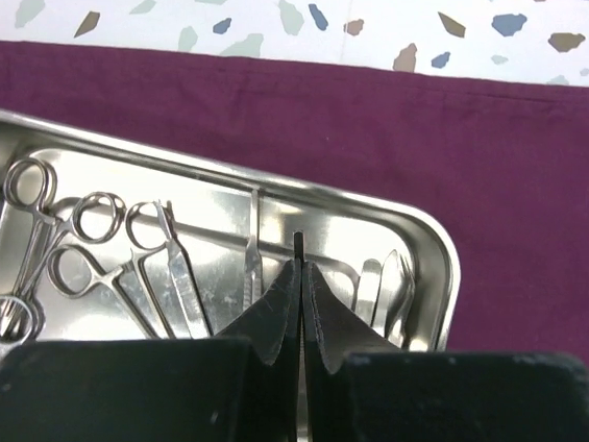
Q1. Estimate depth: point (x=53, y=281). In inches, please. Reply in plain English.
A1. Point (x=53, y=281) is at a depth of 8.7 inches.

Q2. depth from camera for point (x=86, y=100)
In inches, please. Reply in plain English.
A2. The camera is separated from point (x=86, y=100) by 8.8 inches.

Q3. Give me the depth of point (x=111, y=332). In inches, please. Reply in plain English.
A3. Relative to the camera, point (x=111, y=332) sits at a depth of 8.6 inches.

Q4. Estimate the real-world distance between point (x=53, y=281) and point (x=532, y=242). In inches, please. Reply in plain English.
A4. Point (x=53, y=281) and point (x=532, y=242) sit about 10.0 inches from each other.

